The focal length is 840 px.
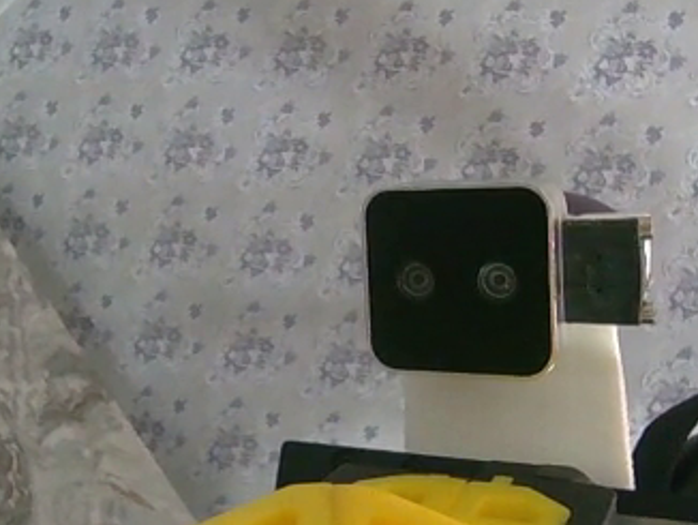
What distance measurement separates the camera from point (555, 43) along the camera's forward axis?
690 millimetres

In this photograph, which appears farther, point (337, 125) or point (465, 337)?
point (337, 125)

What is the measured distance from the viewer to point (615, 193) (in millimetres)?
690

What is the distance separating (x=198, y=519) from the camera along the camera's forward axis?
734mm

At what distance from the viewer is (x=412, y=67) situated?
2.260ft

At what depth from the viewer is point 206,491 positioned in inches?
29.34

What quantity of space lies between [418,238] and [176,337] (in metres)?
0.60

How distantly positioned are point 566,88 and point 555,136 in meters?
0.04

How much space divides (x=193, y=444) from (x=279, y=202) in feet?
0.75

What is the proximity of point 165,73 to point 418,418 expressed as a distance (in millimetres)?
614

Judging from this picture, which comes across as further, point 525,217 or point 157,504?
point 157,504

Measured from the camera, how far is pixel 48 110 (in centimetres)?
75.3

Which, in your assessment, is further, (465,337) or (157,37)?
(157,37)

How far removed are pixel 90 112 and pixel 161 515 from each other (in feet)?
1.16

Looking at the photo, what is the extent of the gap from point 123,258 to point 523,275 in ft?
2.07

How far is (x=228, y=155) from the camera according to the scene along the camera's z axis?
0.72 meters

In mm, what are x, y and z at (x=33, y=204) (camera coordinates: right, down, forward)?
(-293, -54, 762)

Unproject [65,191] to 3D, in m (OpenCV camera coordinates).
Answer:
(-0.260, -0.065, 0.754)

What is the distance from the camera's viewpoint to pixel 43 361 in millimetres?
652

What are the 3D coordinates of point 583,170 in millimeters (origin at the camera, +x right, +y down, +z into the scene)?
(191, -76, 693)

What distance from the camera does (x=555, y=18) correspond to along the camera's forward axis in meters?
0.69
